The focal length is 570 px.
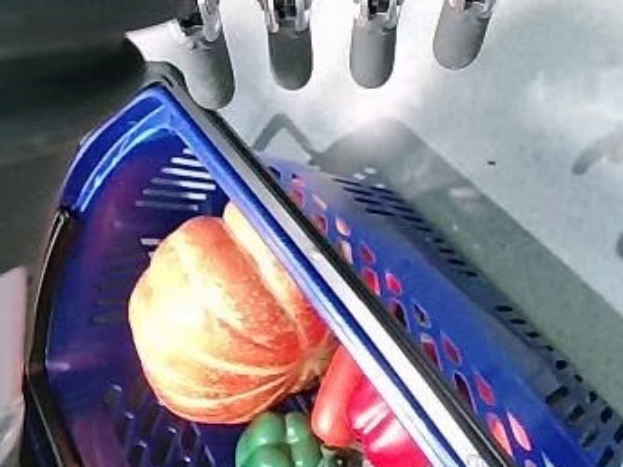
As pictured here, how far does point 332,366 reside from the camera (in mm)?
429

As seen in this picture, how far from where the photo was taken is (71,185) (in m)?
0.441

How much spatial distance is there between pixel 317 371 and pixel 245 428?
78 millimetres

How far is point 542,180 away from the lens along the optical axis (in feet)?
2.022

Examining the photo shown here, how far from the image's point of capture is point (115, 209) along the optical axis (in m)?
0.463

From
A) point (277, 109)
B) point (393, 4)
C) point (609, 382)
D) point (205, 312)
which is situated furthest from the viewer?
point (277, 109)

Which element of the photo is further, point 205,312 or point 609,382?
point 609,382

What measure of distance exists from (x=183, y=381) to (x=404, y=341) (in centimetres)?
21.8

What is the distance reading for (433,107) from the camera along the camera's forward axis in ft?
2.275

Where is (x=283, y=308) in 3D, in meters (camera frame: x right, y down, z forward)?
(-0.021, 0.055, 0.427)

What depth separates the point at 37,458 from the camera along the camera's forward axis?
0.433 m

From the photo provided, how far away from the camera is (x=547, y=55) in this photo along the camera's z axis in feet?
2.012

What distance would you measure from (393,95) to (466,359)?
0.486 meters

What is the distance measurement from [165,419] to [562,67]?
1.727ft

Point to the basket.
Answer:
[372, 330]

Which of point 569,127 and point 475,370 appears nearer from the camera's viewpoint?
point 475,370

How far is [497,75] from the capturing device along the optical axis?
0.647m

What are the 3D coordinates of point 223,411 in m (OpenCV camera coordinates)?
(-0.069, 0.139, 0.456)
